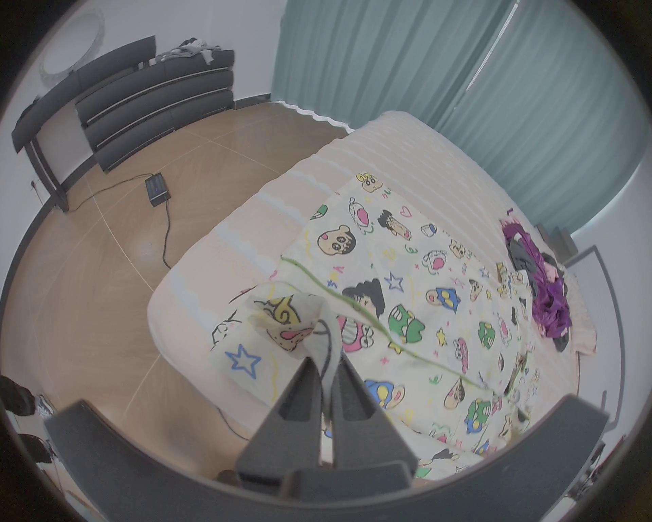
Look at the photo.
<question>Can you see whether the spot at (215, 240) or the spot at (311, 203) is farther from the camera?</question>
<answer>spot at (311, 203)</answer>
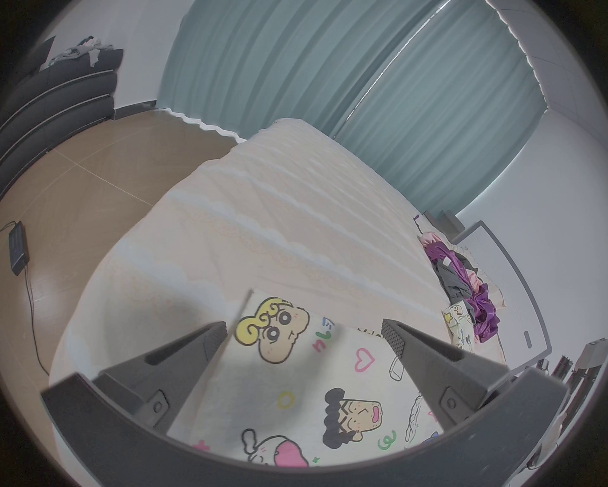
<question>Can you see whether the spot at (187, 222) or the spot at (415, 120) is farther from the camera?</question>
<answer>spot at (415, 120)</answer>
